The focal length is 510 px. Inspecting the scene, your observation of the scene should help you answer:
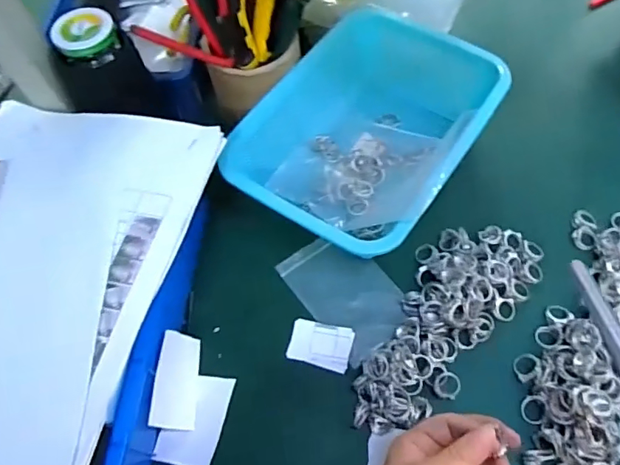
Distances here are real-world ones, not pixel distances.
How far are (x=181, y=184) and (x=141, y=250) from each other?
61mm

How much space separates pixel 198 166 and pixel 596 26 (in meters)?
0.54

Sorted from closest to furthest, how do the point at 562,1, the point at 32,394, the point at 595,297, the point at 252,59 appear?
the point at 595,297 → the point at 32,394 → the point at 252,59 → the point at 562,1

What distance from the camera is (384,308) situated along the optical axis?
18.12 inches

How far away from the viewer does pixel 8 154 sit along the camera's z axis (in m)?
0.46

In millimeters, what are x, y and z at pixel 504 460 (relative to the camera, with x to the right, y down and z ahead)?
(130, 153, 330)

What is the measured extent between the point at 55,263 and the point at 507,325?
37.9 centimetres

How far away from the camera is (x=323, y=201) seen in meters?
0.51

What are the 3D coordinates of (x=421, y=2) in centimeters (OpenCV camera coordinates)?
(12.9, -26.5, 57.5)

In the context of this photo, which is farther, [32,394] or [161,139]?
[161,139]

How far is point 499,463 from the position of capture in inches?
13.02

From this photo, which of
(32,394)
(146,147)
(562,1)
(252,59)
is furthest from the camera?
(562,1)

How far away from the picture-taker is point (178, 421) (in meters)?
0.42

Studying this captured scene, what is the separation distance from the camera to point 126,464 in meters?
0.36

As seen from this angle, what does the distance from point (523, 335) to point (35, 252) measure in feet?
1.35

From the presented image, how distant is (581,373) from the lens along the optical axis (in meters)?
0.39

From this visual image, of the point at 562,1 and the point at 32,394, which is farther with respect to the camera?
the point at 562,1

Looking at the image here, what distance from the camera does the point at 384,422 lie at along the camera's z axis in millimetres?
408

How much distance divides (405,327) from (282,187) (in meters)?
0.18

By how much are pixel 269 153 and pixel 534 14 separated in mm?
431

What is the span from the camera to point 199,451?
1.363ft

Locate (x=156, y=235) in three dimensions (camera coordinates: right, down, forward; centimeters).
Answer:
(-11.4, 0.2, 38.9)
